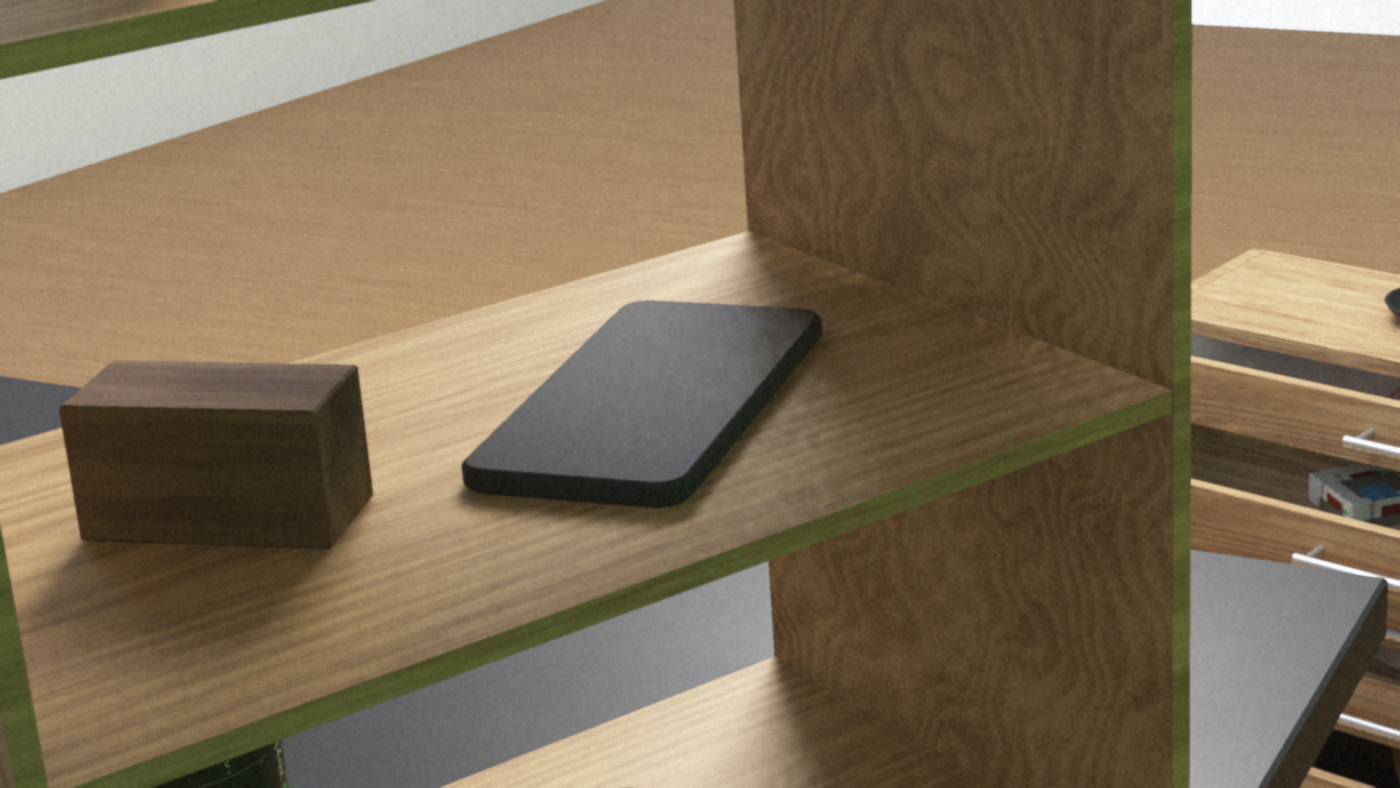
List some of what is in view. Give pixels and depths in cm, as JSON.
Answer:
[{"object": "phone", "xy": [645, 404], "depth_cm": 83.0}]

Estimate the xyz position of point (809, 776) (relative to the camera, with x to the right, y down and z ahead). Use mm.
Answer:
(41, 143, 986)

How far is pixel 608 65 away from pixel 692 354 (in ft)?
14.76

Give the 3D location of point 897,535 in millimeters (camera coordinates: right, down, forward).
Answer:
(74, 53, 982)

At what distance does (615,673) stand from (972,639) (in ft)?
0.62

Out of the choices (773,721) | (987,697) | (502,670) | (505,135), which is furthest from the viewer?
(505,135)

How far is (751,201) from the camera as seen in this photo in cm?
100.3

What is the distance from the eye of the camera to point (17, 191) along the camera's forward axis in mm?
4755

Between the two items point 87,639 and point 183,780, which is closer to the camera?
point 87,639

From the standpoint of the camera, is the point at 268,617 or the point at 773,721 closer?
the point at 268,617

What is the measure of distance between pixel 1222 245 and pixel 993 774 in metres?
3.18

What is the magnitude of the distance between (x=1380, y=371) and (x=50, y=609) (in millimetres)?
1885

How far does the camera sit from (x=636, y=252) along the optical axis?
420.3 cm

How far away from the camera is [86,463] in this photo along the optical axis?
2.523 ft

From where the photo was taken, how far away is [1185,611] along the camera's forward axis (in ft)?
2.84

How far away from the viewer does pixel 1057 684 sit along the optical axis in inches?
36.40

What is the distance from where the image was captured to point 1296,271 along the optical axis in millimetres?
2666

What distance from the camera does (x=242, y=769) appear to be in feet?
2.77
